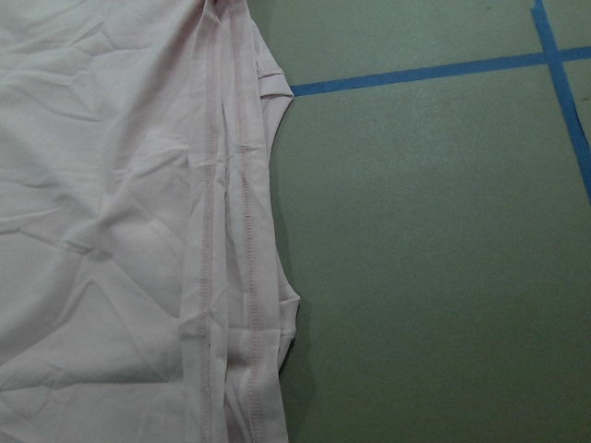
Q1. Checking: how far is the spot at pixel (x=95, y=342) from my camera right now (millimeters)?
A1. about 273 mm

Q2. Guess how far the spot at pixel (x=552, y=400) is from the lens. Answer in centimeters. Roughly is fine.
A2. about 23 cm

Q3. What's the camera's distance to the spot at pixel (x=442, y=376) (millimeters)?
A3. about 240 mm

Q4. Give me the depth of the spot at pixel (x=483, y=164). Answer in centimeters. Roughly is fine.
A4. about 28 cm

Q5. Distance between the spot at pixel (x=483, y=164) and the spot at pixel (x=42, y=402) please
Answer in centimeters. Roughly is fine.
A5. about 32 cm

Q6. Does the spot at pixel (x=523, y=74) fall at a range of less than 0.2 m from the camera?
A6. no

